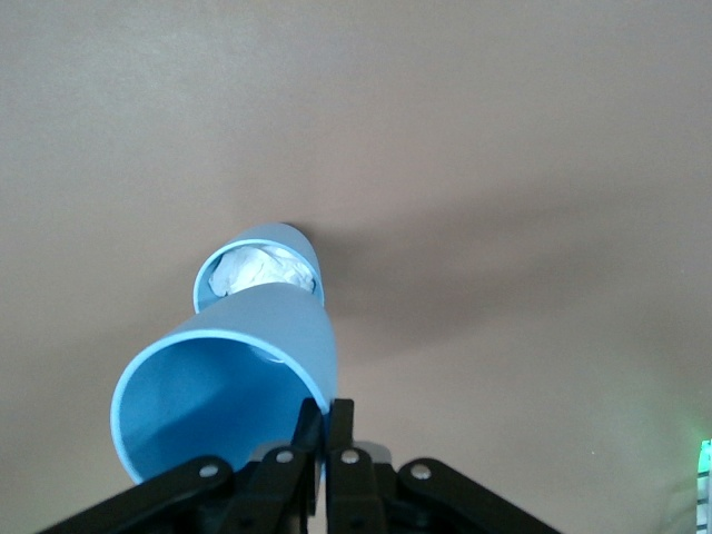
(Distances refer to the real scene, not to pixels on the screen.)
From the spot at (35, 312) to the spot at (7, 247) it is 5.7cm.
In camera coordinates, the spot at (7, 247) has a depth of 34.2cm.
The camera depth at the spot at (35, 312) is 35.9cm.
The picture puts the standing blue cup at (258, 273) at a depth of 27.5cm.
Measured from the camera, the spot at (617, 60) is 32.7cm away.
